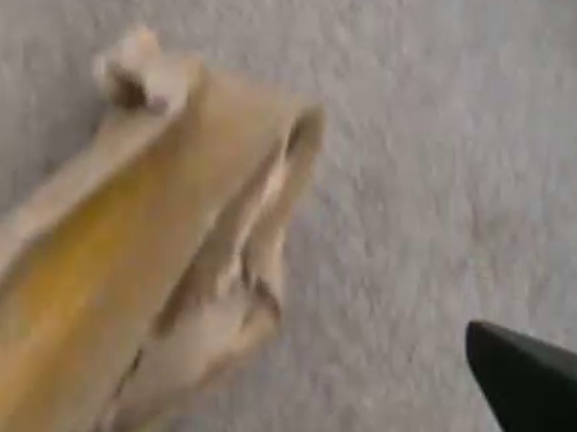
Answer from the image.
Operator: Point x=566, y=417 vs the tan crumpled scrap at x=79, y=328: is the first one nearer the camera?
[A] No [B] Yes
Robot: B
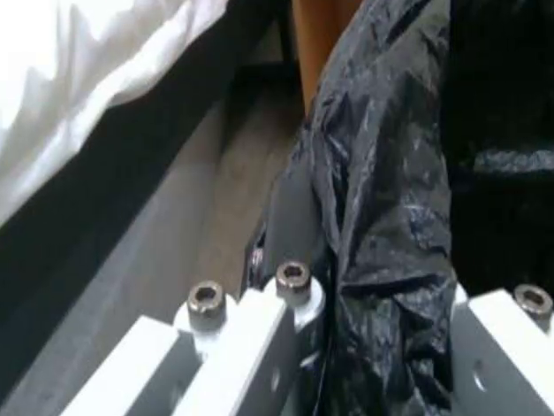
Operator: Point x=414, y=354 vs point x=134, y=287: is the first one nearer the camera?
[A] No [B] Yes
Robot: B
